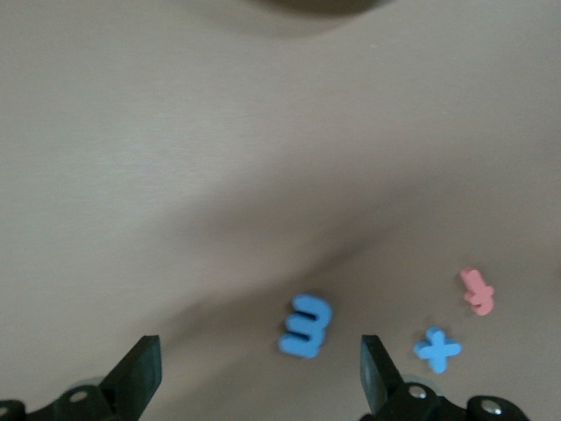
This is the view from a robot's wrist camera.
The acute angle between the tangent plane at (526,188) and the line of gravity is 90°.
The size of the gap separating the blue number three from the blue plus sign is 64 mm.
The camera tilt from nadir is 8°.
